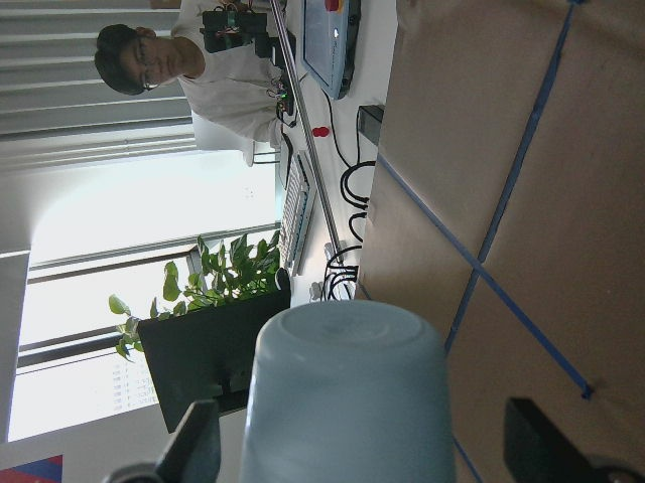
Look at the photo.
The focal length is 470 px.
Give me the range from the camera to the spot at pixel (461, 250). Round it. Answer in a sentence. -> The estimated depth of the spot at pixel (461, 250) from the camera is 0.51 m.
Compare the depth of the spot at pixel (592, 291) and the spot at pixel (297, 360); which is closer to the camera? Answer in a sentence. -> Of the spot at pixel (592, 291) and the spot at pixel (297, 360), nearest the camera position is the spot at pixel (297, 360).
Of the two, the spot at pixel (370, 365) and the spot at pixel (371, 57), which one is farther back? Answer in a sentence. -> Of the spot at pixel (370, 365) and the spot at pixel (371, 57), the camera is farther from the spot at pixel (371, 57).
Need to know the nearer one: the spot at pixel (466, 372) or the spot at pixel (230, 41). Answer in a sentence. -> In this photo, of the spot at pixel (466, 372) and the spot at pixel (230, 41), the one closer to the camera is the spot at pixel (466, 372).
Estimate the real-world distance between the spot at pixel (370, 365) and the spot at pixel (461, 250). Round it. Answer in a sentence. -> The real-world distance between the spot at pixel (370, 365) and the spot at pixel (461, 250) is approximately 0.41 m.
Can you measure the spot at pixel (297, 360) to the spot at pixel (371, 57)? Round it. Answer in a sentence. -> The spot at pixel (297, 360) and the spot at pixel (371, 57) are 0.73 m apart.
